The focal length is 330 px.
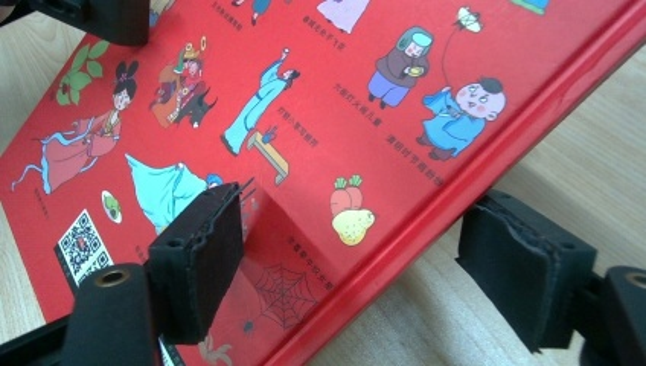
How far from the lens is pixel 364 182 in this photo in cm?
8.2

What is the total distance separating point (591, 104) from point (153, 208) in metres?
0.22

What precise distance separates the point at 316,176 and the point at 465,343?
0.312 feet

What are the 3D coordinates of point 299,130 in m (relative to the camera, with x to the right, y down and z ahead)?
(-0.006, -0.015, 0.094)

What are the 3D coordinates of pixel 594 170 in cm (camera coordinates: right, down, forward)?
(13.1, -0.6, 15.7)

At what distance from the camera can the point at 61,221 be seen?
0.14 metres

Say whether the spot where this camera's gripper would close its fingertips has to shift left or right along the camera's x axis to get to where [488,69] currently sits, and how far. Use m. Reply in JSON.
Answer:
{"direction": "right", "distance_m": 0.030}

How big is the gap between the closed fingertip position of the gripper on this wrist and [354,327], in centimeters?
5.8

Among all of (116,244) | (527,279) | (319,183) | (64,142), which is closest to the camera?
(527,279)

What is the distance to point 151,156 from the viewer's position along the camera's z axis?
4.59 inches

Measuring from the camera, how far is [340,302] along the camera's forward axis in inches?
3.11

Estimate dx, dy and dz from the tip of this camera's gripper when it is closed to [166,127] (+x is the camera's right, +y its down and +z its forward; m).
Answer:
(-0.064, -0.026, 0.004)

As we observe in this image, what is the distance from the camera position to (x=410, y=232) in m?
0.08

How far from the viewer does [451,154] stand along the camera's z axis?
0.250ft

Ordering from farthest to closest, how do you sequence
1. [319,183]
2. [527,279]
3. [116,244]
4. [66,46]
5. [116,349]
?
[66,46] > [116,244] > [319,183] > [527,279] > [116,349]

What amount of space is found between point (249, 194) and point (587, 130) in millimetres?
176

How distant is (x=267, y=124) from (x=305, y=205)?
2.8 centimetres

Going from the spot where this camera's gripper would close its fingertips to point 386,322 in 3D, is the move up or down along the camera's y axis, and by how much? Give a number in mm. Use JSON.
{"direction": "down", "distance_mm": 51}

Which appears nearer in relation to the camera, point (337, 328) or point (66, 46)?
point (337, 328)

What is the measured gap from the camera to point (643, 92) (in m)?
0.18

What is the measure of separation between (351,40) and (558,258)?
71 millimetres

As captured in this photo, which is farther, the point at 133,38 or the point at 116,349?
the point at 133,38

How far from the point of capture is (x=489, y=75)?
76mm

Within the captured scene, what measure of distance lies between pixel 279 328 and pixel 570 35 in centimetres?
9.4

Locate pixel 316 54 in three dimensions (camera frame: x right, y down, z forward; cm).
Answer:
(-0.2, -3.7, 9.5)

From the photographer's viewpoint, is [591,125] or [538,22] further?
[591,125]

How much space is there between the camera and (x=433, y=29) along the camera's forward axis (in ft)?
0.27
